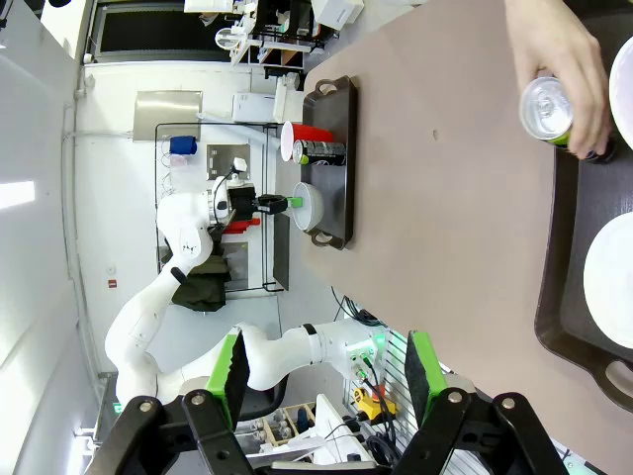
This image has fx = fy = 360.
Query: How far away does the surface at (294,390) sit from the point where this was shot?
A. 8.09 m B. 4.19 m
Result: B.
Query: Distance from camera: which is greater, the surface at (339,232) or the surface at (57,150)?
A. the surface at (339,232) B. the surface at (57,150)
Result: B.
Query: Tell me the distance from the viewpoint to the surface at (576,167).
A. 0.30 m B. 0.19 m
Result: A.
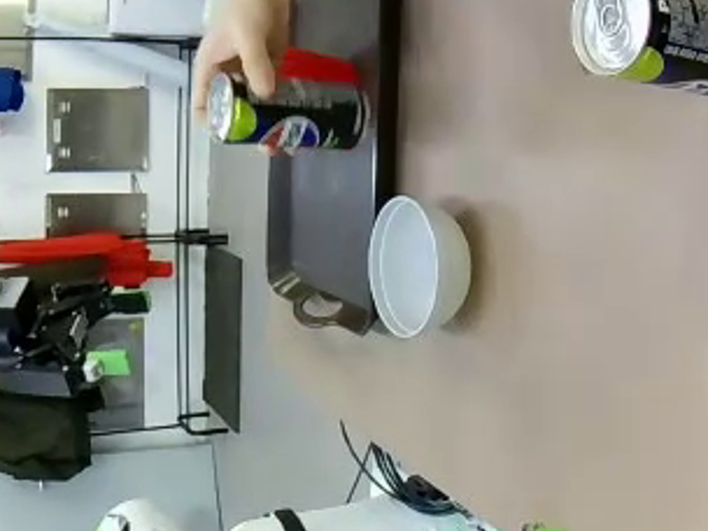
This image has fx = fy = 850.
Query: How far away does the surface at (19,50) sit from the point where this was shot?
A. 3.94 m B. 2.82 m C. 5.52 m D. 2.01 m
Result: A.
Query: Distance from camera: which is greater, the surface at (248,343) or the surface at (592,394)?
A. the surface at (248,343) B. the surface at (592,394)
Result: A.
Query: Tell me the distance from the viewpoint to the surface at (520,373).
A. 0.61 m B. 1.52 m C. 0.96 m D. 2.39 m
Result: A.
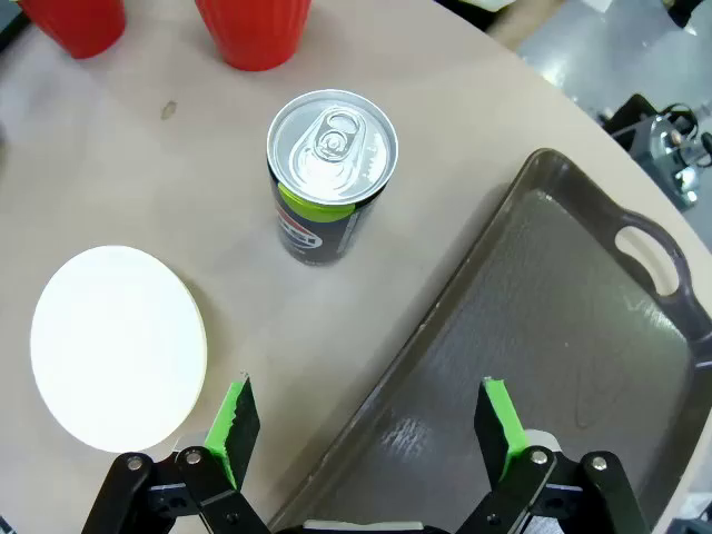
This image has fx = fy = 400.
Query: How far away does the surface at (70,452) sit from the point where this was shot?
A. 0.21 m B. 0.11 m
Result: A.
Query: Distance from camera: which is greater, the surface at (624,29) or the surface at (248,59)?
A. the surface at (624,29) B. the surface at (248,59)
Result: A.
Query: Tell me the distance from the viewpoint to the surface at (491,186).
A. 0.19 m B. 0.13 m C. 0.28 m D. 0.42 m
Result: C.
